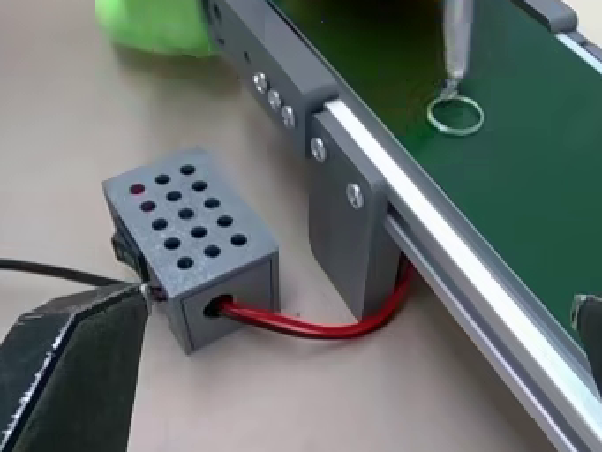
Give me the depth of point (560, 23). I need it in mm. 254
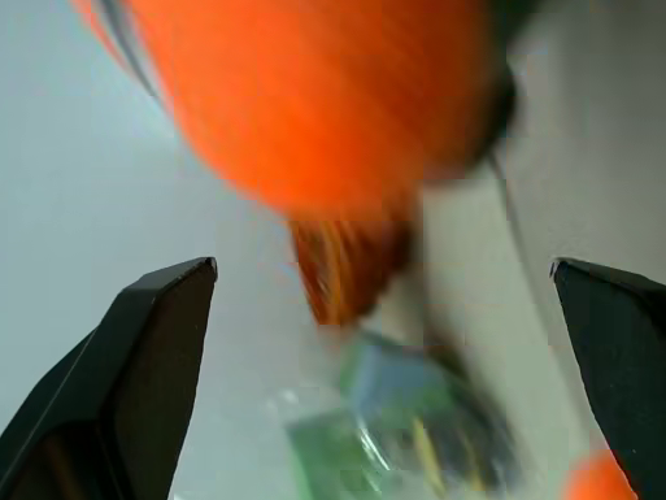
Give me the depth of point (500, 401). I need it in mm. 273
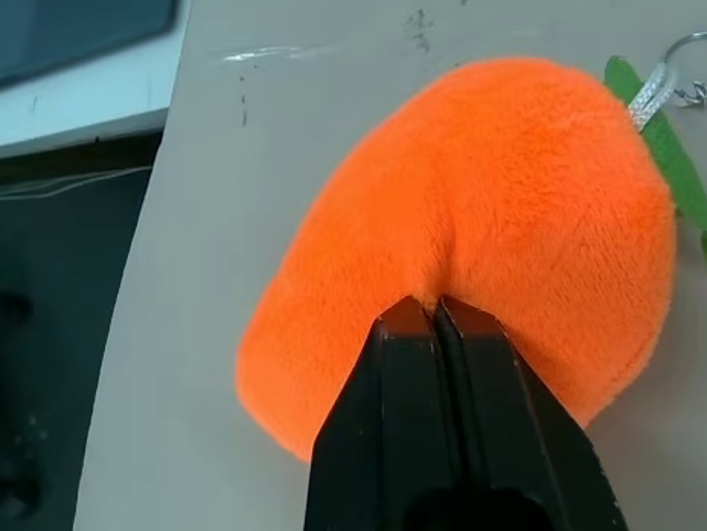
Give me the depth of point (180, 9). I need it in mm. 346
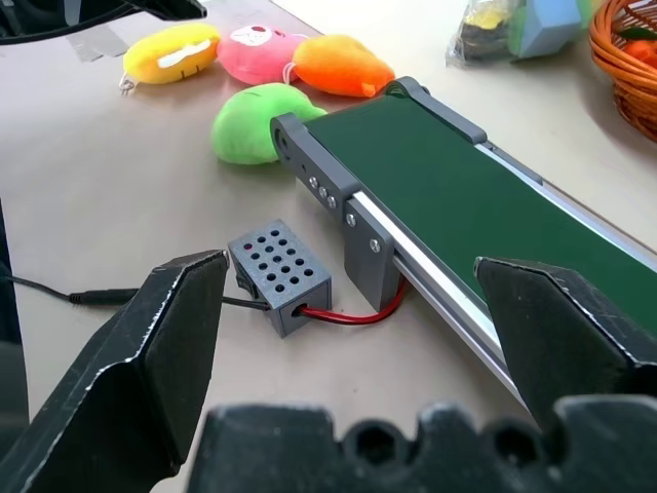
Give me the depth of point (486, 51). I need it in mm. 433
